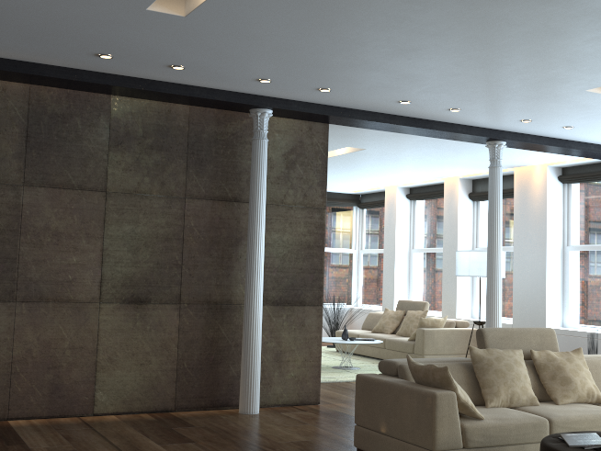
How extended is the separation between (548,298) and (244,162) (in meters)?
5.68

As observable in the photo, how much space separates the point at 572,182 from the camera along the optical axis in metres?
11.6

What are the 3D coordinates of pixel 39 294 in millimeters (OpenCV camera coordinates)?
(-2265, 597, 7149)

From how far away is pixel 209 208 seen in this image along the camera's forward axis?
789 centimetres

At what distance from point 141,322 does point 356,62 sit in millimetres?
3116

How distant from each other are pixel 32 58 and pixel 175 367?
306 centimetres

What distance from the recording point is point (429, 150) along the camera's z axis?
10.7 metres

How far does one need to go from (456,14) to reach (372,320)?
30.8 ft

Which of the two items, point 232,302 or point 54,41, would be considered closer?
point 54,41

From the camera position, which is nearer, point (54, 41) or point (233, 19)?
point (233, 19)

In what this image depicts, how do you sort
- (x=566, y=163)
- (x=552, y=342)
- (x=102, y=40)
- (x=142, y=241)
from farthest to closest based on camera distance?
(x=566, y=163)
(x=142, y=241)
(x=552, y=342)
(x=102, y=40)

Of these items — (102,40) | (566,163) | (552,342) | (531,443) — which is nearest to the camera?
(531,443)

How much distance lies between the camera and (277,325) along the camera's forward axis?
818cm

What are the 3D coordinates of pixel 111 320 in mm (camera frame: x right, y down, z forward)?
(-1705, 853, 7427)

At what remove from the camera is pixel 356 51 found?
19.9 feet

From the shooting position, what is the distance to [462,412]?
5.53m

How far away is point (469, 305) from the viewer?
13.6 meters

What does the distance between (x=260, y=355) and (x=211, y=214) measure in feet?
4.70

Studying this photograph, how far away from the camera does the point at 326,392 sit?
9228 mm

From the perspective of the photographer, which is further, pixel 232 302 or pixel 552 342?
pixel 232 302

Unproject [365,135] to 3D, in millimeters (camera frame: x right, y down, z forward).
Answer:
(777, -1080, 9721)

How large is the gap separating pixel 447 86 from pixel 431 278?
312 inches

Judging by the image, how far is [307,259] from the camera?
8.36 m
